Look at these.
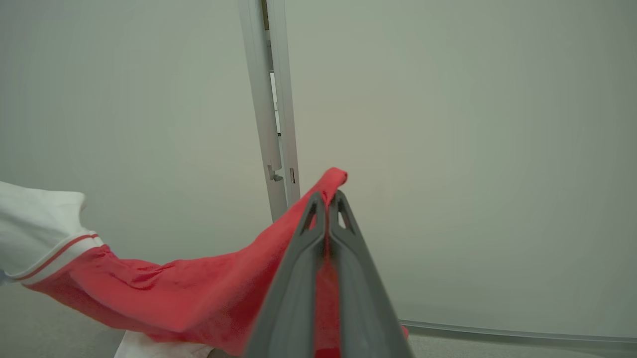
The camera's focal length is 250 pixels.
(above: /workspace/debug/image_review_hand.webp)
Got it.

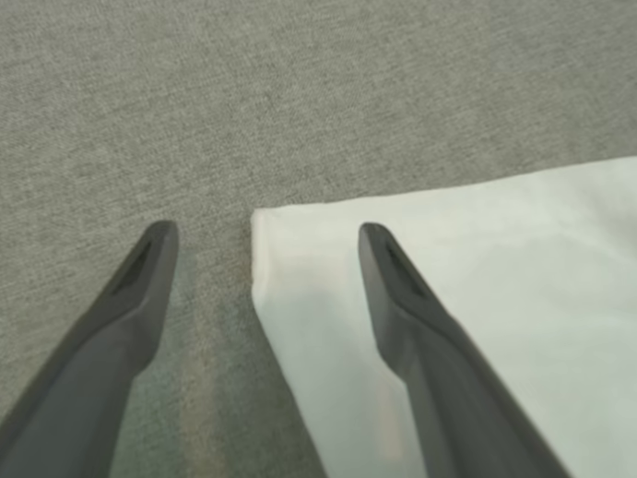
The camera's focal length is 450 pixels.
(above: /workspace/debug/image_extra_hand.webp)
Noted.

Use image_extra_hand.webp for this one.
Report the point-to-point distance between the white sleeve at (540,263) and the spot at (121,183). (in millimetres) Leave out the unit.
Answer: 118
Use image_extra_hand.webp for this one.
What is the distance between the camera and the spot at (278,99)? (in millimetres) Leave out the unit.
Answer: 139
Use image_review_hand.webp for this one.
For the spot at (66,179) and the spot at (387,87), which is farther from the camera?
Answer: spot at (66,179)
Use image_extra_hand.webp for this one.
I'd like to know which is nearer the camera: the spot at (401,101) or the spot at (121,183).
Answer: spot at (121,183)
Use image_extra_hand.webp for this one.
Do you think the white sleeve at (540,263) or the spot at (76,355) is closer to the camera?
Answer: spot at (76,355)
